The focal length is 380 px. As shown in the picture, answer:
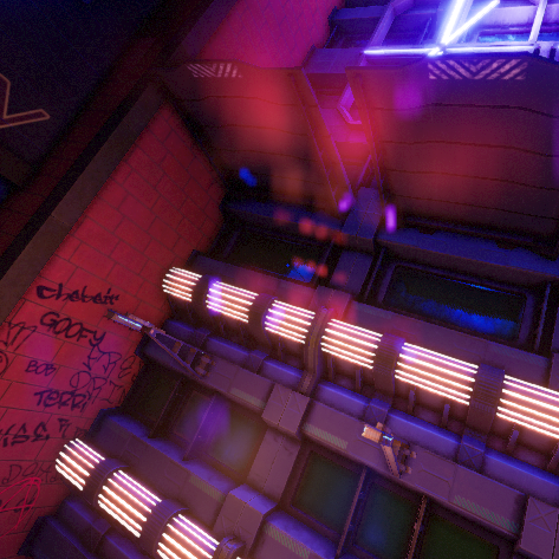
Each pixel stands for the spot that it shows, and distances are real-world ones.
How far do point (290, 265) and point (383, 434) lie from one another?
22.1ft

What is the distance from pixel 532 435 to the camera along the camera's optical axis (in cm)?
639

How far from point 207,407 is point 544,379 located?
7551 mm

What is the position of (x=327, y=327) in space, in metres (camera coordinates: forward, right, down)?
(8.21, 1.08, 1.02)

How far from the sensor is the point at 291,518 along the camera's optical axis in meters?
7.98

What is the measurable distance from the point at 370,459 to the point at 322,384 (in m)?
1.84

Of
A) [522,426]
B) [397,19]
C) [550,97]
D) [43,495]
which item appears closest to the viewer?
[550,97]

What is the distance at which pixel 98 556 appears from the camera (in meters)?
9.11

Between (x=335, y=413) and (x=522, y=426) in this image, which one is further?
(x=335, y=413)

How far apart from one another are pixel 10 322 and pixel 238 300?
14.6ft

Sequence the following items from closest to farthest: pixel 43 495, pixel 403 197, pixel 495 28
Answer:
pixel 403 197, pixel 43 495, pixel 495 28

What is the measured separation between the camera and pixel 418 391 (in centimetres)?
740

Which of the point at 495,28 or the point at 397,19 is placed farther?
the point at 397,19

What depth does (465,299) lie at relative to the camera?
8471mm

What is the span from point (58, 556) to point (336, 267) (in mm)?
8868

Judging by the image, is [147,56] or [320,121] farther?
[147,56]

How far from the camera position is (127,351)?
1041cm

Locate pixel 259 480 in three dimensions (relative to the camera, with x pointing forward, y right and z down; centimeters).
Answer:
(847, -38, 424)

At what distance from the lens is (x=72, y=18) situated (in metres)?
9.07

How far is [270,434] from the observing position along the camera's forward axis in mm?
8773

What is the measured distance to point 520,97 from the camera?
501cm

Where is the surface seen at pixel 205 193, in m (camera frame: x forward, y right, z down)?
(11.12, -2.13, -2.55)

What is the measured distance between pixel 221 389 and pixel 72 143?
6.70 metres
